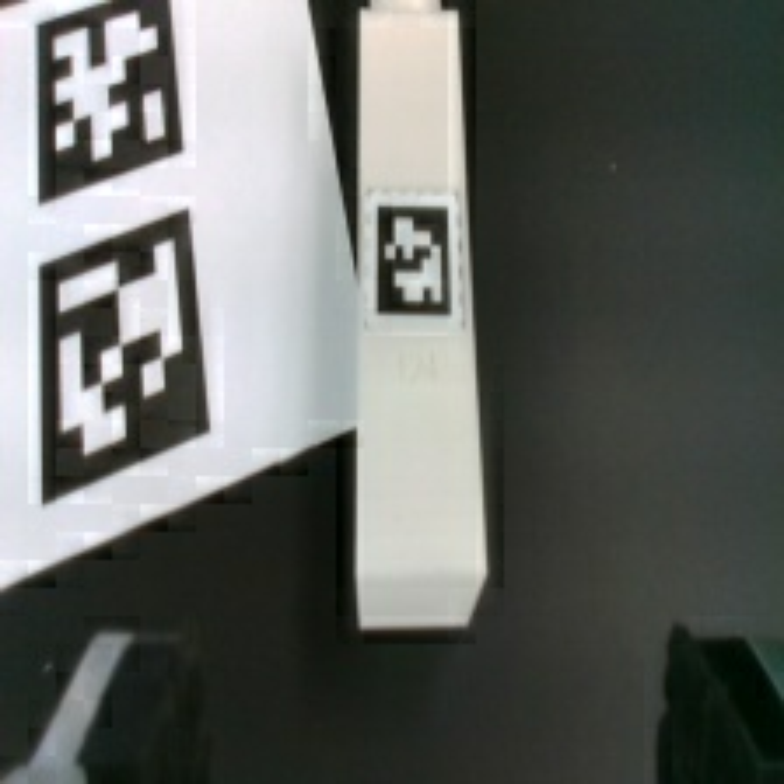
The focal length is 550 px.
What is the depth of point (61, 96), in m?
0.199
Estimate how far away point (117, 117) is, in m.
0.197
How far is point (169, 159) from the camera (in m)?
0.193
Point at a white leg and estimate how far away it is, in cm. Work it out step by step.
Pixel: (414, 334)
Endpoints: (365, 316), (470, 316)
Size in pixels = 470 − 365 = 105 px
Actual size ≈ 2.8 cm
Depth = focal length × actual size / size in pixels = 550 × 2.8 / 105 = 14.7 cm
